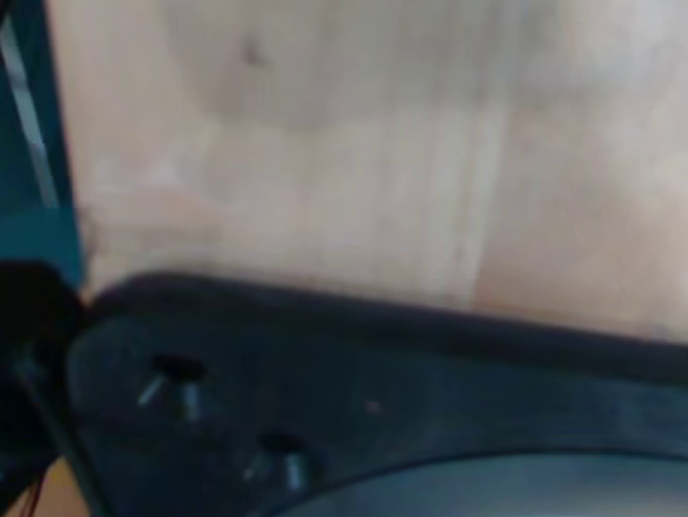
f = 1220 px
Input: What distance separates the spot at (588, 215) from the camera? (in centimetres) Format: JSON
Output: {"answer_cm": 12.5}
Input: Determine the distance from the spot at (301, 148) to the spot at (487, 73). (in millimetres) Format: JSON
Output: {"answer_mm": 21}
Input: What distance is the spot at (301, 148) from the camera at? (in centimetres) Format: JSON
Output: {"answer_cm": 12.3}
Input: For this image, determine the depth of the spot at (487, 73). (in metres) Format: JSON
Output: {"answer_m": 0.113}
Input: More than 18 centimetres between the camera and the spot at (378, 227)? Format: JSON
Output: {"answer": false}
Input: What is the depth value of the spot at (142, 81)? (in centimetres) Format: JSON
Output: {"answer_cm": 12.0}
